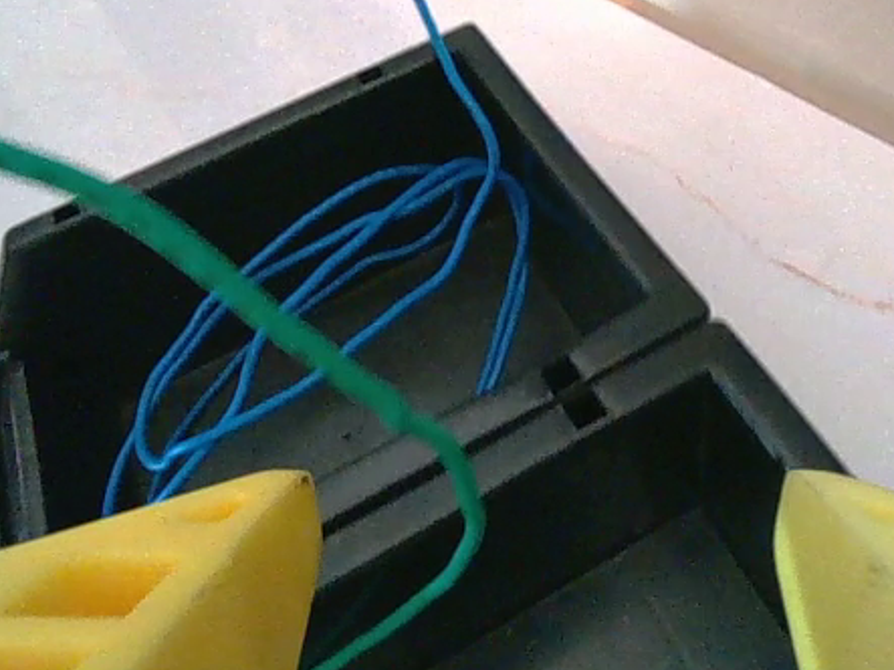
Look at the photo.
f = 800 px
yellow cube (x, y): not in frame
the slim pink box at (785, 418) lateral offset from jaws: not found
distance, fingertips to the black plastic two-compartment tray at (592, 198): 10.5 cm
